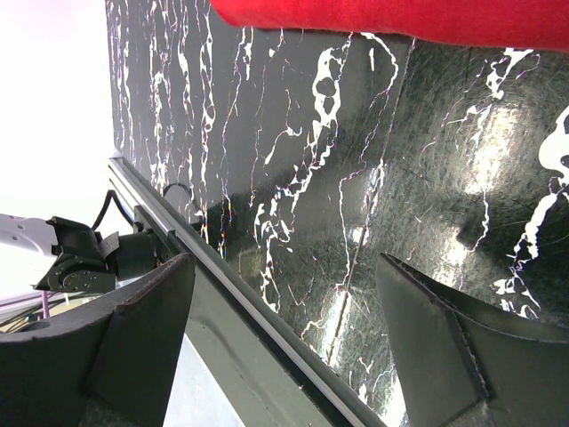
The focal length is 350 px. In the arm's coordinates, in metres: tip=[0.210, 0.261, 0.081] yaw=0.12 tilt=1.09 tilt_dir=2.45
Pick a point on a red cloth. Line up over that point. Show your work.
Red cloth: pixel (536, 24)
Where the gripper would land: (385, 239)
Offset right in the picture ≈ 0.068 m
Offset up in the picture ≈ 0.087 m
Picture right, in the arm's axes = (cos(yaw), sin(yaw)) = (cos(0.12), sin(0.12)) = (0.993, 0.120)
Picture up, in the arm's axes = (-sin(yaw), cos(yaw)) = (-0.120, 0.993)
Move = offset right × picture right + offset up × picture up = 0.068 × (0.993, 0.120) + 0.087 × (-0.120, 0.993) = (0.057, 0.095) m
Goal = tip + move = (0.210, 0.261) + (0.057, 0.095) = (0.267, 0.356) m
Distance to move = √(0.057² + 0.095²) = 0.111 m
Lined up already (within 0.02 m)? 0.111 ≥ 0.02, so no
